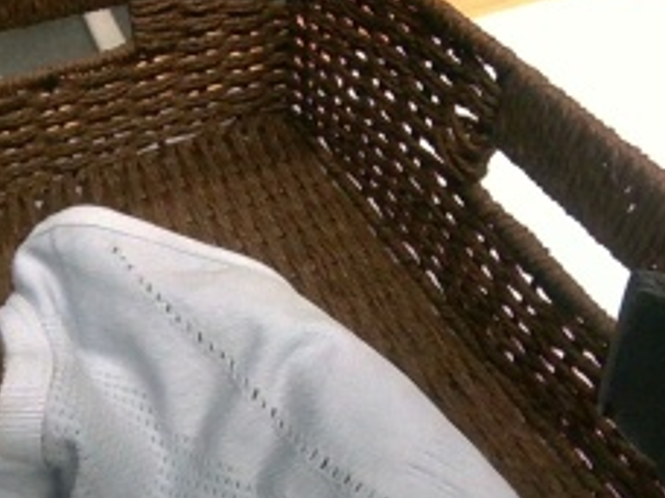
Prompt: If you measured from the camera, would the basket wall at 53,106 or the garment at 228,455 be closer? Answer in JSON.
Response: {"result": "garment"}

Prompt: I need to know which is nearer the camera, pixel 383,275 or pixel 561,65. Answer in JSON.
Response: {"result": "pixel 383,275"}

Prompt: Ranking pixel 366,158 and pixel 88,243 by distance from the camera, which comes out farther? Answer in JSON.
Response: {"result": "pixel 366,158"}

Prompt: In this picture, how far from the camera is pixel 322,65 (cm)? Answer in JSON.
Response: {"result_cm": 31.3}

